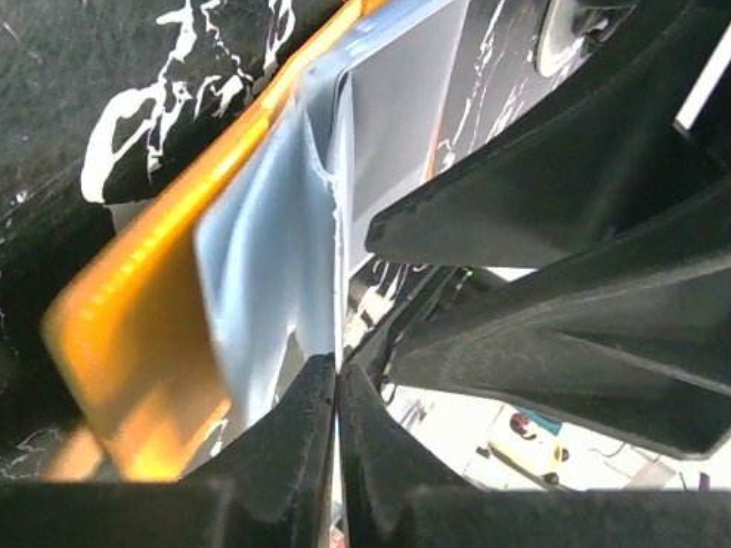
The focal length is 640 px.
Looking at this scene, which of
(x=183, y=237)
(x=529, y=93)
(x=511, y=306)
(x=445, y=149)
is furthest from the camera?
(x=529, y=93)

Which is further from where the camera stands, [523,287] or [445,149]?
[445,149]

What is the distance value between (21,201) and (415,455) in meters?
0.068

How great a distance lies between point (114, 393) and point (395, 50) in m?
0.105

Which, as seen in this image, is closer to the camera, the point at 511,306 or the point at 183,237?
the point at 183,237

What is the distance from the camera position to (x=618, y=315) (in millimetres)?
142

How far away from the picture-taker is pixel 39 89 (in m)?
0.084

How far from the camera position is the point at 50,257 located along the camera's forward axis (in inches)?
4.07

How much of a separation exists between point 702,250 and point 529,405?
5.5cm

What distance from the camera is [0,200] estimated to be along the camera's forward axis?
8.8 cm

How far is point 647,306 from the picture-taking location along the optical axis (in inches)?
5.56

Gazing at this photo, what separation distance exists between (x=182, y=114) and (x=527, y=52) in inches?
10.34

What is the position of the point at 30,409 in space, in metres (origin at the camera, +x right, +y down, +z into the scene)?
(-0.065, 0.026, 0.120)

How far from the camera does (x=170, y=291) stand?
117 millimetres

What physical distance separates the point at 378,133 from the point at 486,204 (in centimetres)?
3.6

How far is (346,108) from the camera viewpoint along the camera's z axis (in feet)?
0.474

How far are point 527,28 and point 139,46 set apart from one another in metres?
0.252

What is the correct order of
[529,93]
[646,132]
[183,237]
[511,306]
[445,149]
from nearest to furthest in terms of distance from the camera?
[183,237], [511,306], [646,132], [445,149], [529,93]

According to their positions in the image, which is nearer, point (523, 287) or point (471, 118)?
point (523, 287)

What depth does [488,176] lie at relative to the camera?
0.174 metres

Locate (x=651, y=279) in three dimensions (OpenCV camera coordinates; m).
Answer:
(0.057, 0.001, 0.129)

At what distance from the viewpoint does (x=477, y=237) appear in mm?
187

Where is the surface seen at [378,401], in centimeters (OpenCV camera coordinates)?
(0.2, 2.2, 11.2)
